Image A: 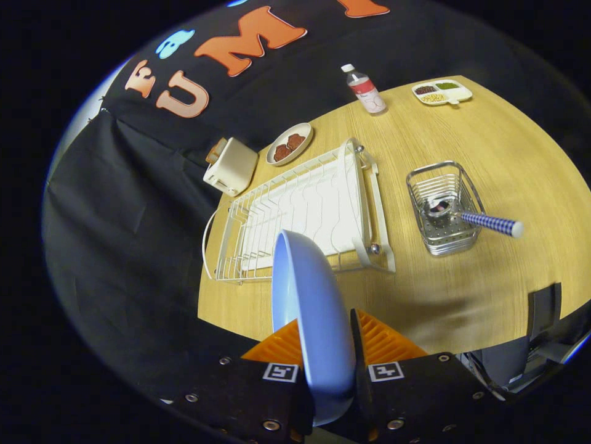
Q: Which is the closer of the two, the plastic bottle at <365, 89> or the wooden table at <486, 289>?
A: The closer one is the wooden table.
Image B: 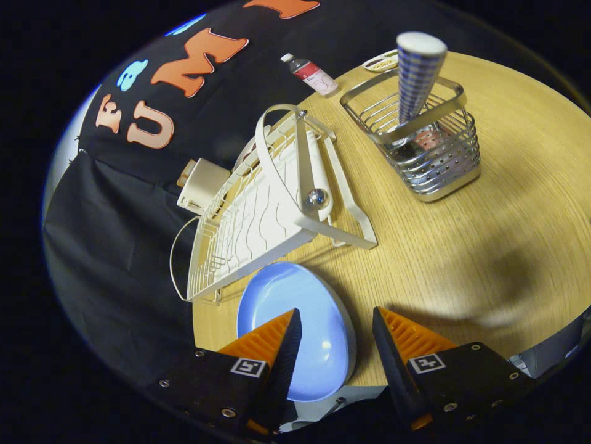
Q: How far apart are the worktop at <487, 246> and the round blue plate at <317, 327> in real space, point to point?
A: Close to 187 mm.
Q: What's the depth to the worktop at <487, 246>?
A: I'd estimate 101 mm.
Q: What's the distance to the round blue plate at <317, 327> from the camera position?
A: Approximately 187 mm.
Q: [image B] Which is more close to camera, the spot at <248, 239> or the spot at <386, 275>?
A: Going with the spot at <386, 275>.
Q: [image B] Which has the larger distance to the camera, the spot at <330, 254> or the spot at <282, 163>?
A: I think the spot at <282, 163>.
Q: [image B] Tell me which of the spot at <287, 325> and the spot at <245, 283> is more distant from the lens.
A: The spot at <245, 283>, by depth.
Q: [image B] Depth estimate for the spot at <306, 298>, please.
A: I'd say 213 mm.
